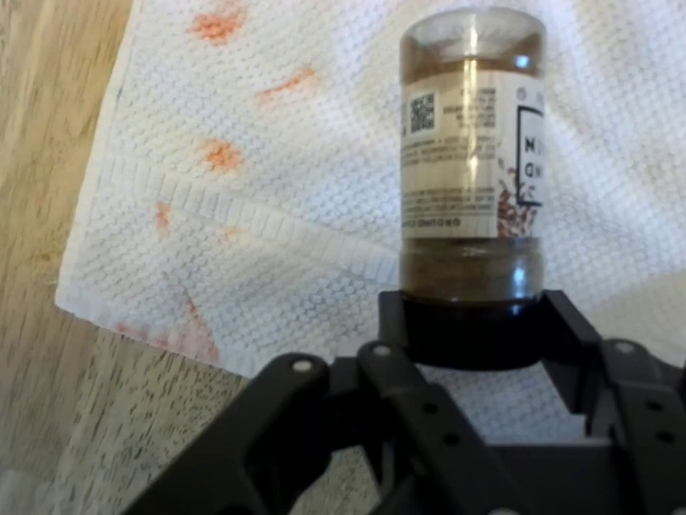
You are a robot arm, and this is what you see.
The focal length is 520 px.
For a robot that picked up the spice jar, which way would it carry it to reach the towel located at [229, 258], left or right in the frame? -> left
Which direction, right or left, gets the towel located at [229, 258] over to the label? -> right
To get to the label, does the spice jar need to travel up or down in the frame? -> down
